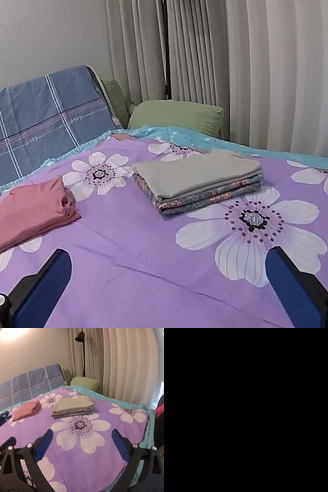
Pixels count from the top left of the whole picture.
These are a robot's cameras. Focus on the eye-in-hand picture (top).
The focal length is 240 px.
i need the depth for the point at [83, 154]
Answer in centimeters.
82.1 centimeters.

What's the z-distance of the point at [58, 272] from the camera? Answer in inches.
3.5 inches.

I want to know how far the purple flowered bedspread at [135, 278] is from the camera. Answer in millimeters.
282 millimeters.

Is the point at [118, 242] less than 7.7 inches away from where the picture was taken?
No.

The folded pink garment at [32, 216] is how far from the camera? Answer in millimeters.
430 millimeters.

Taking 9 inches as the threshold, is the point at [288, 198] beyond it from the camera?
Yes.

